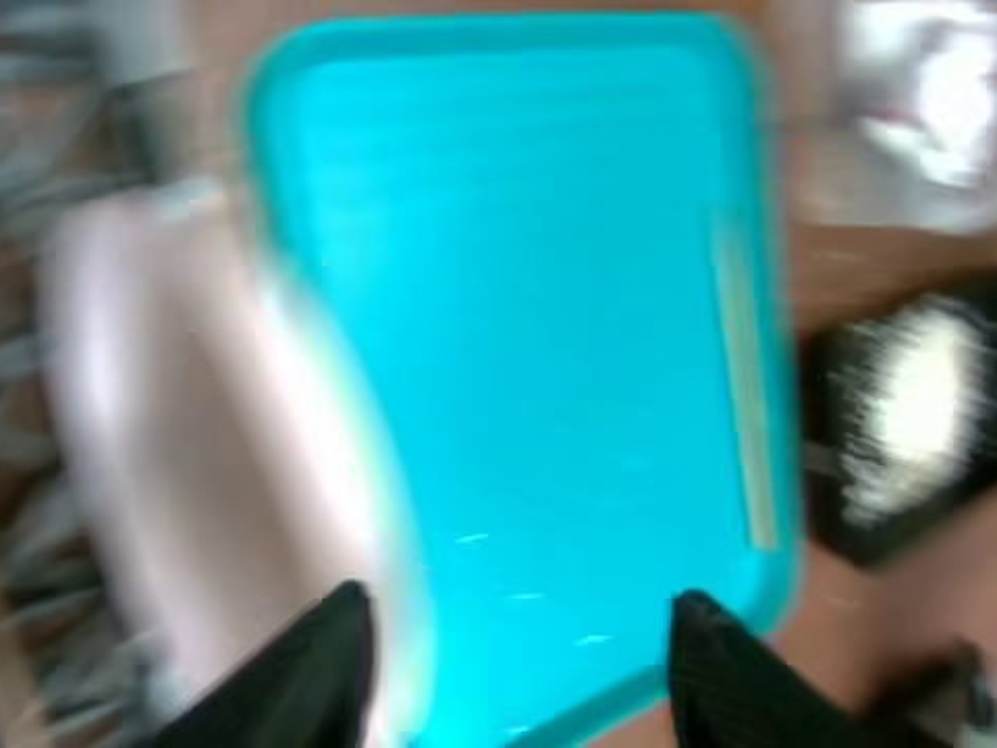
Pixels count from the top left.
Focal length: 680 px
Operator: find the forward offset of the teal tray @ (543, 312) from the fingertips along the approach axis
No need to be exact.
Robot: 28 centimetres along the approach axis.
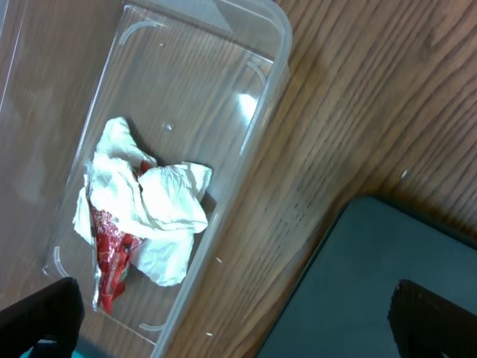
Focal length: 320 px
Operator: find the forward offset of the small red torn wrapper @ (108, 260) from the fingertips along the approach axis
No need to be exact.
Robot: 15 centimetres along the approach axis.
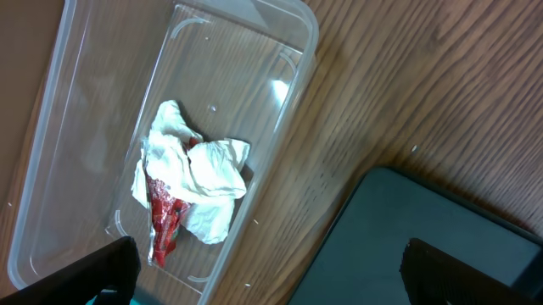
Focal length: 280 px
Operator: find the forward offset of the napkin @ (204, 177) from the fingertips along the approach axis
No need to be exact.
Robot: 15 centimetres along the approach axis.
